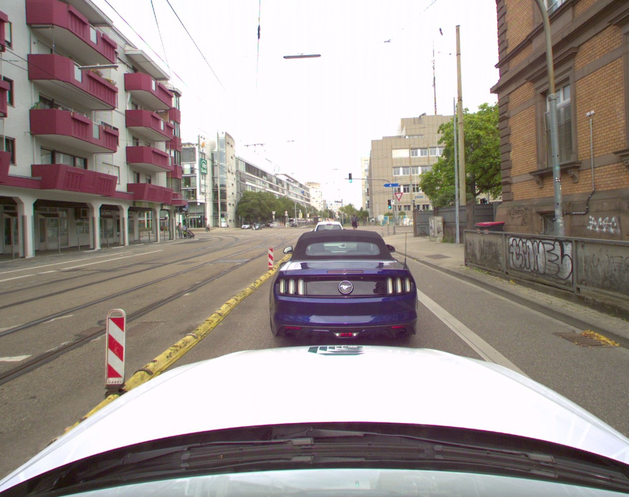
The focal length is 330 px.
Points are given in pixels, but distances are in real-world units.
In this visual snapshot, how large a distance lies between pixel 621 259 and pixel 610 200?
4103 millimetres

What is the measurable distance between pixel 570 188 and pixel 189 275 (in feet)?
36.1

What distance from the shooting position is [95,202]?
22.2 meters

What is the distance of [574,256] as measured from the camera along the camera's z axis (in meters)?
5.23

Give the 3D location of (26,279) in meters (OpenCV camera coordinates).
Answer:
(-8.83, 0.88, 10.88)

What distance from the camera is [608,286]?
183 inches

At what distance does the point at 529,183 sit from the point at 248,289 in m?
9.53

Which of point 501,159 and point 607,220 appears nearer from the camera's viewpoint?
point 607,220

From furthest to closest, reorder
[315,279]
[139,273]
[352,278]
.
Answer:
[139,273] > [315,279] > [352,278]

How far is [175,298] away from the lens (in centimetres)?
696

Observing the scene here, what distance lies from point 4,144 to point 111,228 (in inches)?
638

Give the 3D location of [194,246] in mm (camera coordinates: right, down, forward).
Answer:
(-8244, -226, 23584)

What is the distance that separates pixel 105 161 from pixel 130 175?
3.01 meters

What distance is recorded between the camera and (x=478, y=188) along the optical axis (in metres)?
31.0

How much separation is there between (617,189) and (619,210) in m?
0.56

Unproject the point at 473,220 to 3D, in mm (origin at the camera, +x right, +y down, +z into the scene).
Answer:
(7084, -1239, 14318)

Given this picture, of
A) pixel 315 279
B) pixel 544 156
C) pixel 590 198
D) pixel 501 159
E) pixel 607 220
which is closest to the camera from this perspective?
pixel 315 279

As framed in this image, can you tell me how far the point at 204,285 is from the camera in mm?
8399

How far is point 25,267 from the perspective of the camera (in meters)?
14.7

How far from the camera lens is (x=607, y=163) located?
7.44 m

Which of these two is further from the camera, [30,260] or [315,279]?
[30,260]

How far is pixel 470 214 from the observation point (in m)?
14.4

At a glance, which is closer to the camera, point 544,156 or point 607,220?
point 607,220
